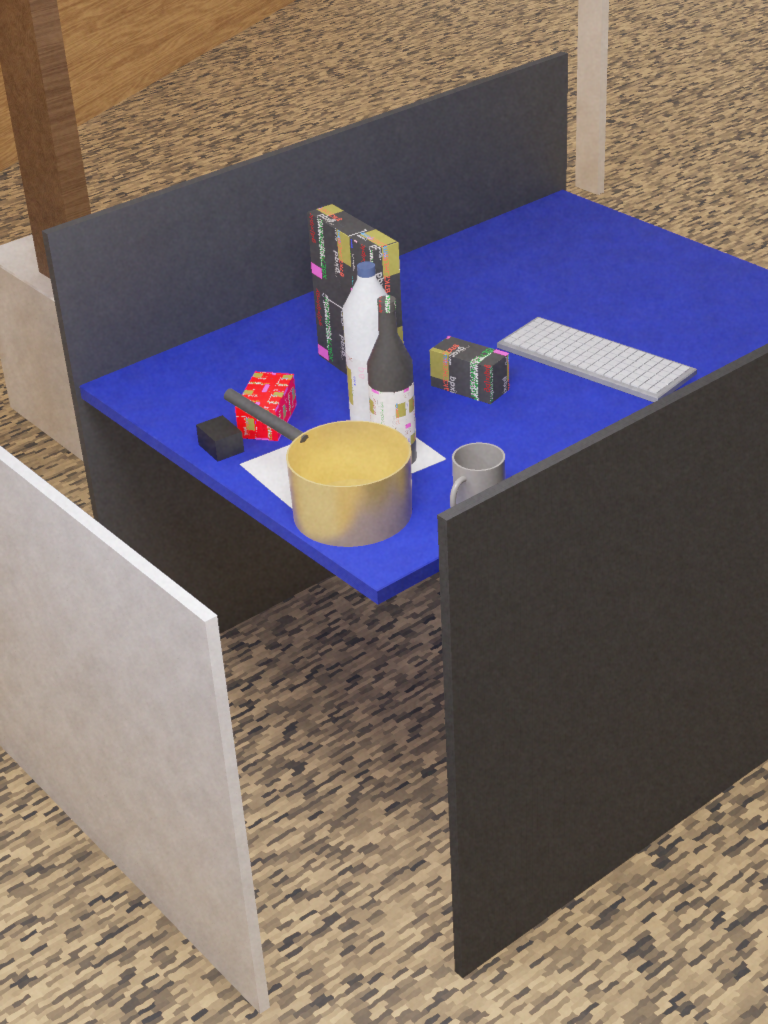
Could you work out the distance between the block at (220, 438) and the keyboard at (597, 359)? Around 0.72 m, point to point.
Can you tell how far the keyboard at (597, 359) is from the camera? About 3.02 m from the camera.
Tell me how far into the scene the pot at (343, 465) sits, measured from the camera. 2.73 m, roughly.
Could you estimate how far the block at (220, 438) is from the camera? Close to 2.80 m.
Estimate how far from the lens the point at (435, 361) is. I'd estimate 2.96 m.
